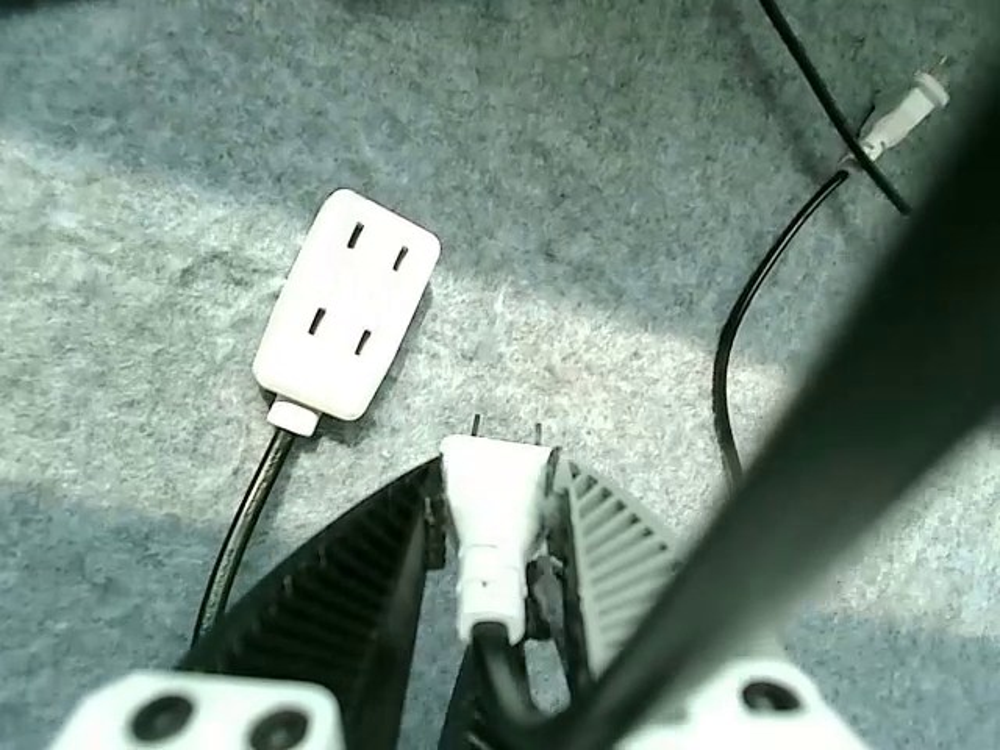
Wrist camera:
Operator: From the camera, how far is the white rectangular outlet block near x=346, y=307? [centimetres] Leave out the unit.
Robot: 19.0
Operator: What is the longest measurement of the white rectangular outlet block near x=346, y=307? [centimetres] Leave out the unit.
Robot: 5.7
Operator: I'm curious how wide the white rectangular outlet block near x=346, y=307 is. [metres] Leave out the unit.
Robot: 0.034
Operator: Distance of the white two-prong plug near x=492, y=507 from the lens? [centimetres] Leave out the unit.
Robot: 12.9
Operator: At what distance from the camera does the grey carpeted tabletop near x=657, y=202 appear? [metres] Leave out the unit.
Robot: 0.225
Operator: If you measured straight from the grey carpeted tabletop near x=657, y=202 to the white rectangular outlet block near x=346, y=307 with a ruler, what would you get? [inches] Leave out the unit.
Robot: 4.1
